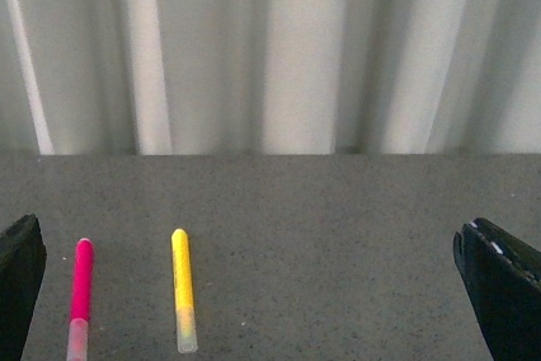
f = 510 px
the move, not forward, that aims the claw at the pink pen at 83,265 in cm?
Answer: left 11.9 cm / down 28.1 cm
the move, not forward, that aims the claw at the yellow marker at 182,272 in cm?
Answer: left 2.7 cm / down 28.2 cm
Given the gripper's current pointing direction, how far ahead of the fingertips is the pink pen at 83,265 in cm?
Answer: 26.1 cm
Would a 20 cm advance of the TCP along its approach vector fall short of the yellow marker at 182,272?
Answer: yes
